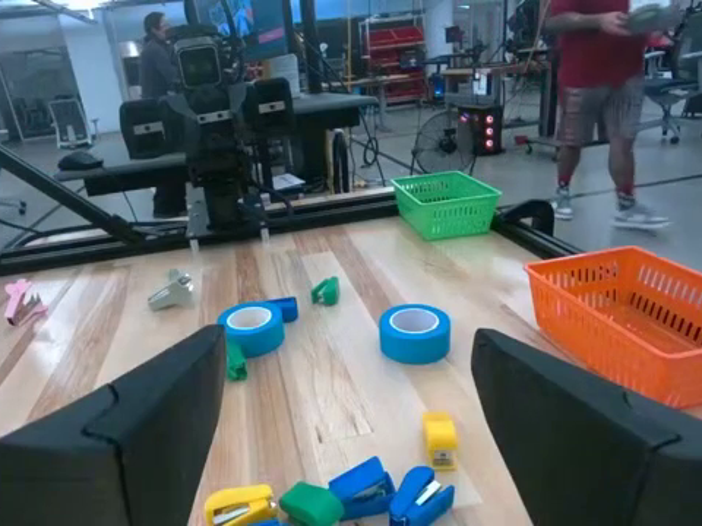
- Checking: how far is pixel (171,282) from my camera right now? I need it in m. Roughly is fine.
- 0.53 metres
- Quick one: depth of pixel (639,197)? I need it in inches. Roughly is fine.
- 135 inches
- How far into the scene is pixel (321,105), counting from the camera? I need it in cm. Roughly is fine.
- 116 centimetres
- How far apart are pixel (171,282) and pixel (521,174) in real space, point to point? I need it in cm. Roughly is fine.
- 407 centimetres
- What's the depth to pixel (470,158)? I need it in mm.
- 4391 millimetres
